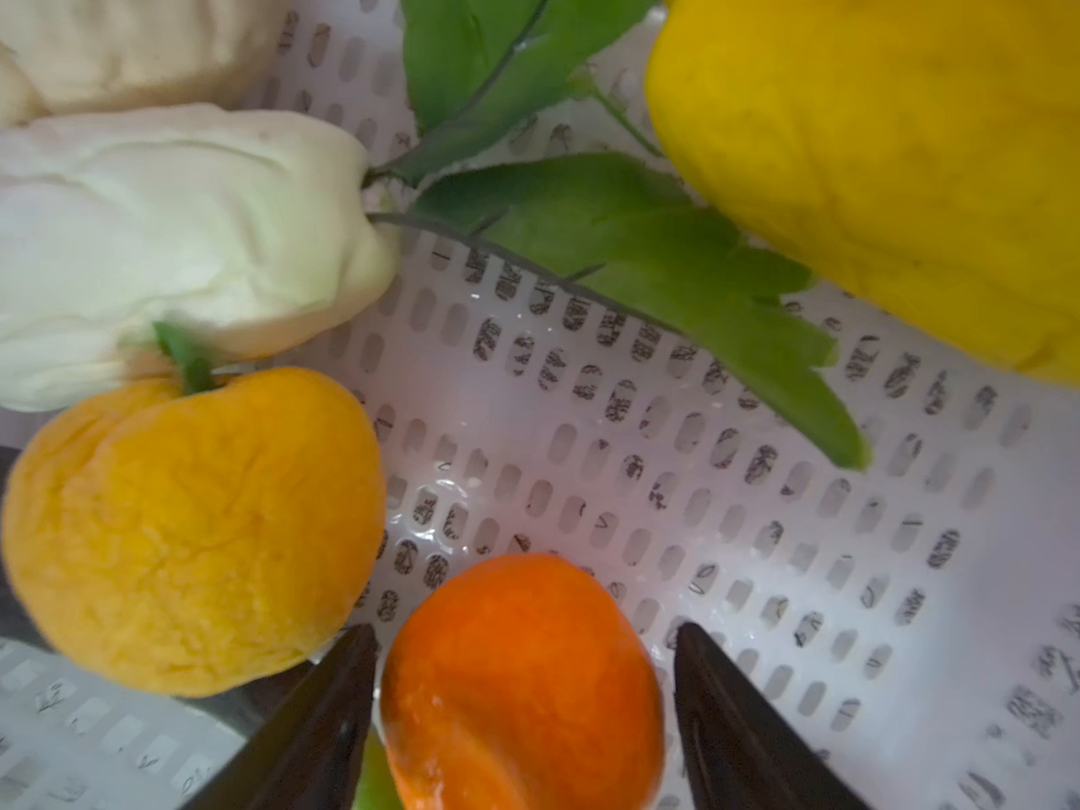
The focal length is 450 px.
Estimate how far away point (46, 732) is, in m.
0.111
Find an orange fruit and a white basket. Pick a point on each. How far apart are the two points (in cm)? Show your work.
Orange fruit: pixel (520, 707), depth ≈ 8.2 cm
White basket: pixel (943, 605), depth ≈ 11.6 cm
Gap in the image plane ≈ 10.8 cm
Depth gap = 11.6 - 8.2 = 3.4 cm
Straight-line distance = √(gap in the image plane² + depth gap²) = √(10.8² + 3.4²) = 11.3 cm
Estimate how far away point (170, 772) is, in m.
0.113
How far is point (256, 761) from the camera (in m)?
0.062
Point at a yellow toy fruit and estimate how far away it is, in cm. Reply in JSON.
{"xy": [192, 516], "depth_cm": 7.3}
